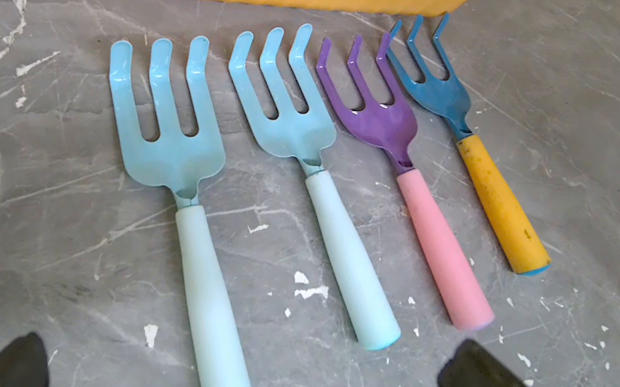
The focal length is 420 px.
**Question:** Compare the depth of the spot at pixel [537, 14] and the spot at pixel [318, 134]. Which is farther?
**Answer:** The spot at pixel [537, 14].

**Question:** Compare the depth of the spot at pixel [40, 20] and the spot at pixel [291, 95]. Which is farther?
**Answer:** The spot at pixel [291, 95].

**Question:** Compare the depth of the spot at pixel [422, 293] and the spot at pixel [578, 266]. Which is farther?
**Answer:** The spot at pixel [578, 266].

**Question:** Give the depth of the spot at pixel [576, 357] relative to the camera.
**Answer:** Roughly 36.3cm.

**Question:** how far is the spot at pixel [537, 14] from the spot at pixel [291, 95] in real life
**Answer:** Roughly 35.0cm.

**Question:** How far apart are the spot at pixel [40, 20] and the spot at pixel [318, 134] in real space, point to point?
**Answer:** Roughly 20.4cm.

